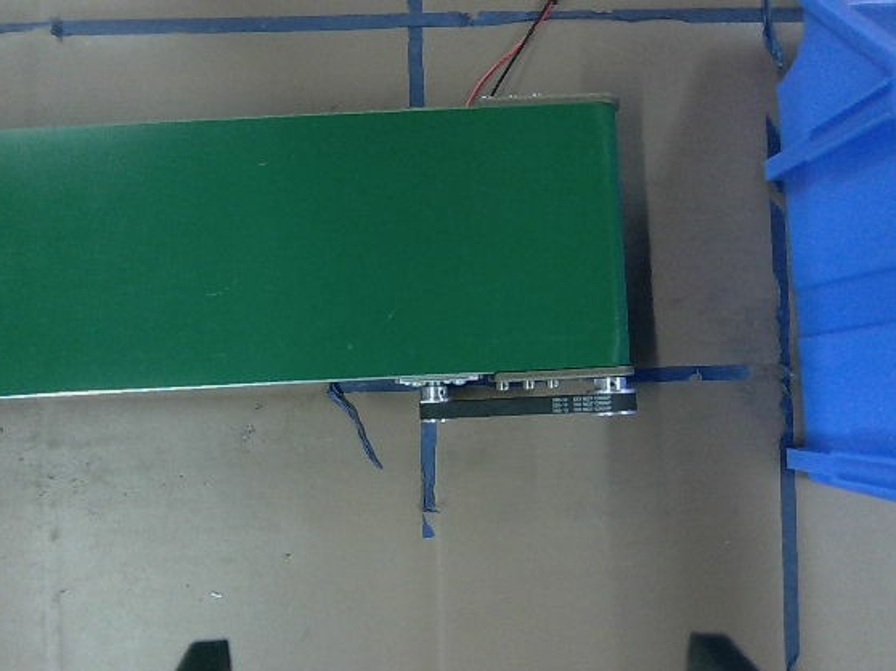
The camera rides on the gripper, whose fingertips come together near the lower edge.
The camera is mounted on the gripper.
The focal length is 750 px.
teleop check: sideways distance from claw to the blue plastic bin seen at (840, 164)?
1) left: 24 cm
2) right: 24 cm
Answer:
2) right: 24 cm
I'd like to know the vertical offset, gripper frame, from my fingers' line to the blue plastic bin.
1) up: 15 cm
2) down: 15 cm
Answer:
1) up: 15 cm
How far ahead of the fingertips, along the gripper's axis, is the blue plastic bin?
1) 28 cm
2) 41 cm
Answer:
1) 28 cm
